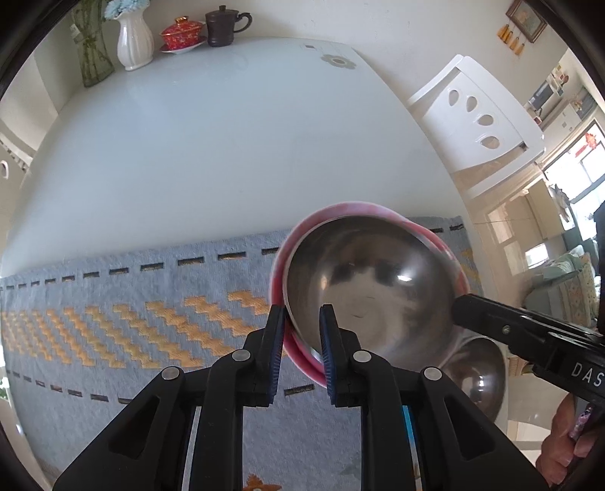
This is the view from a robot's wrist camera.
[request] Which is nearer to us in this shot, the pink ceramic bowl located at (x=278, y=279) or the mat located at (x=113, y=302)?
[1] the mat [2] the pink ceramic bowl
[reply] [2] the pink ceramic bowl
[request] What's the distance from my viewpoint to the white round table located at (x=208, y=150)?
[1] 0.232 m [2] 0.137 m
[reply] [1] 0.232 m
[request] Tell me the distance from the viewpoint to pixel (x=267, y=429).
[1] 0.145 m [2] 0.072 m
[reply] [1] 0.145 m
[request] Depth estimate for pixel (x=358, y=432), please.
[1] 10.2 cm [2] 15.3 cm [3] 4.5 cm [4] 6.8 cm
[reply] [2] 15.3 cm
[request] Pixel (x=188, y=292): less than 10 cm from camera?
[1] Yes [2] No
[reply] [2] No
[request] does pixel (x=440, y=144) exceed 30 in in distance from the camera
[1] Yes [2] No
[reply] [2] No
